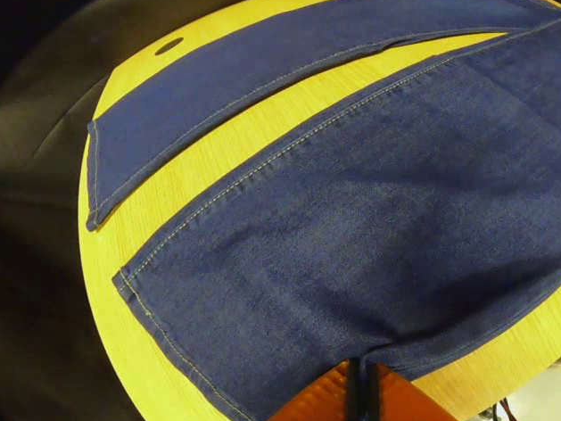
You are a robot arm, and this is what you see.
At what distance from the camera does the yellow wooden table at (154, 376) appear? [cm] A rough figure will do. about 16 centimeters
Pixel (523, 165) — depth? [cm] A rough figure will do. about 12 centimeters
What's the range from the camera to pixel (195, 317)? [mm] about 154 millimeters
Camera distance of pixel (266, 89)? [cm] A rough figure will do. about 21 centimeters
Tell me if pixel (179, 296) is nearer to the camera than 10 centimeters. no
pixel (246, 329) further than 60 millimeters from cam yes
